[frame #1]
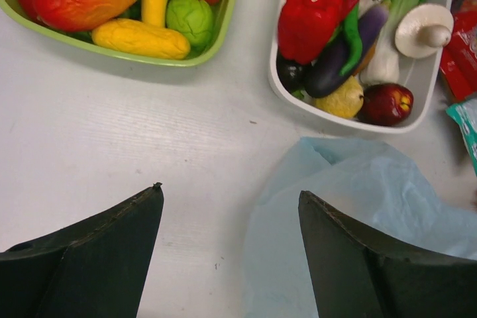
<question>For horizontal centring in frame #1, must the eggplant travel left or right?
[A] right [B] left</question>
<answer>B</answer>
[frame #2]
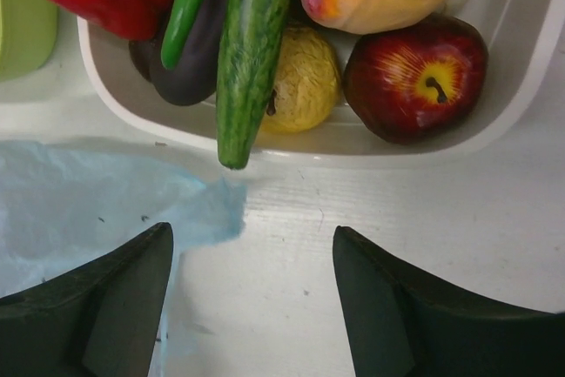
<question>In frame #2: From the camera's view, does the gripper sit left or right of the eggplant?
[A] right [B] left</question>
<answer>A</answer>
